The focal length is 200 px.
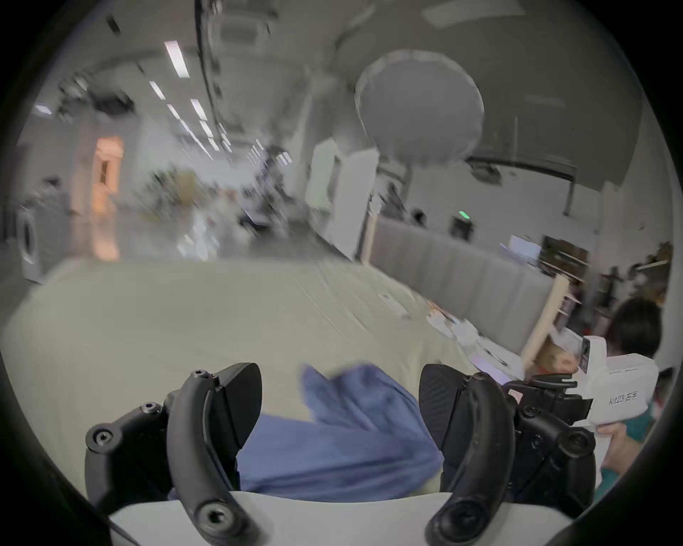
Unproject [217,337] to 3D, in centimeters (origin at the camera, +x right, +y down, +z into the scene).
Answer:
(-31.3, 16.2, 43.4)

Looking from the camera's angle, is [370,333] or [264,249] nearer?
[370,333]

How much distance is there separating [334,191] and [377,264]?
3.109 meters

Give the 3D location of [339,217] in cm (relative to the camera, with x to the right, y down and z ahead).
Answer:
(-3.4, -103.9, 365.4)

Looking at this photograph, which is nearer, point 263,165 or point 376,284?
point 376,284

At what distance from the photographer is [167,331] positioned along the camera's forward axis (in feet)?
1.247

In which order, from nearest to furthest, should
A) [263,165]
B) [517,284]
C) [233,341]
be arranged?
[233,341]
[517,284]
[263,165]

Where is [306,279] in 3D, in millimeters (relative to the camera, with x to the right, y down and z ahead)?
(-162, 28, 918)

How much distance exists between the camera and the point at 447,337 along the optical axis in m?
0.694

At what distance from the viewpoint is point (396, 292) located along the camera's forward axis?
3.307 ft

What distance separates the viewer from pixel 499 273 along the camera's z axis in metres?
0.694

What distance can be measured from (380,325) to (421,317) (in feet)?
0.771

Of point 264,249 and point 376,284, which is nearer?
point 376,284

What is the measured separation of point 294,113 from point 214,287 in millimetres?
8132

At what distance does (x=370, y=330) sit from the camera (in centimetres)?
65.0

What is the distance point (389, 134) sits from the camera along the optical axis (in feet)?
3.803

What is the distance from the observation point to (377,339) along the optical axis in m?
0.608

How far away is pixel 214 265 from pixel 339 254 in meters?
2.832

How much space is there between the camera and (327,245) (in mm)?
4005

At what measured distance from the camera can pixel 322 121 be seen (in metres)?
5.207

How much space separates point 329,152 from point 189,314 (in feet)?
13.766

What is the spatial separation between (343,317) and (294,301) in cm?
18.5

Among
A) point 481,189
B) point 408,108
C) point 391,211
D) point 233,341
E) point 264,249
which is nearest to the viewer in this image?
point 233,341
